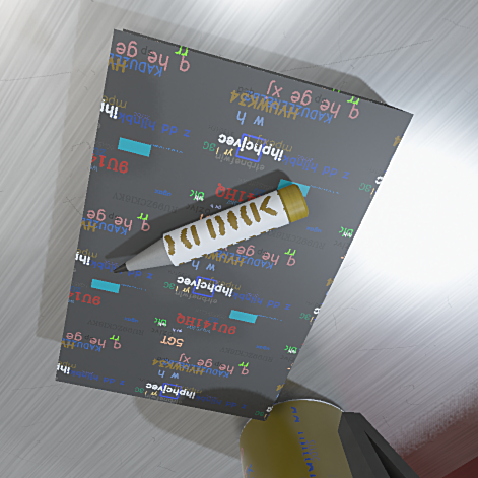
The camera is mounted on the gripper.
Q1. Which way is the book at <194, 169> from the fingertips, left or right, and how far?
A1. Right: 0.5 in

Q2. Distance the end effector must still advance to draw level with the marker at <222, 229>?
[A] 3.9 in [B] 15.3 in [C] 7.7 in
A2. [A]

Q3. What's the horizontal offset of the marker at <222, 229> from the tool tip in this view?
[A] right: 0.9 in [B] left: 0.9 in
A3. [A]

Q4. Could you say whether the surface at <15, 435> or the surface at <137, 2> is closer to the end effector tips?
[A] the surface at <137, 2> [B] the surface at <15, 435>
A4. [A]

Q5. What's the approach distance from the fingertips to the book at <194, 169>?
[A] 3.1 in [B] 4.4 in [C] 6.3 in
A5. [B]

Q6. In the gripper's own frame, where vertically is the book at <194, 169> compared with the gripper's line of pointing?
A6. Up: 0.7 in

